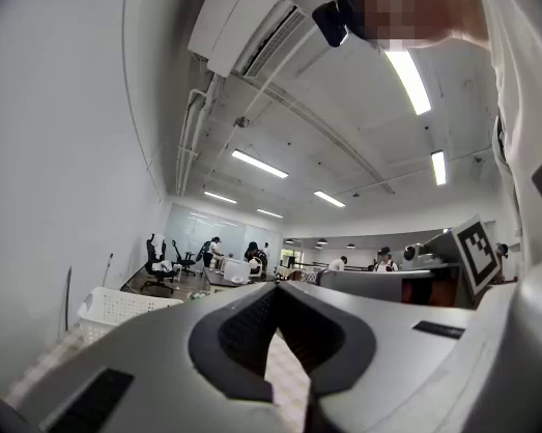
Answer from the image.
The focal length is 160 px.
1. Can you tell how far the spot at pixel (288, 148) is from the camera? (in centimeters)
288.3 centimeters
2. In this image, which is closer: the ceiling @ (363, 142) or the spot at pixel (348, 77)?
the spot at pixel (348, 77)
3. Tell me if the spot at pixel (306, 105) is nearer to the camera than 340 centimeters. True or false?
true
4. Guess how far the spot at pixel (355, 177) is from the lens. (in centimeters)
326.5 centimeters
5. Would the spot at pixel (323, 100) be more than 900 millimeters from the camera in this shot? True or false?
true
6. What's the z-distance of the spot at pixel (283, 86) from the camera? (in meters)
1.601 meters
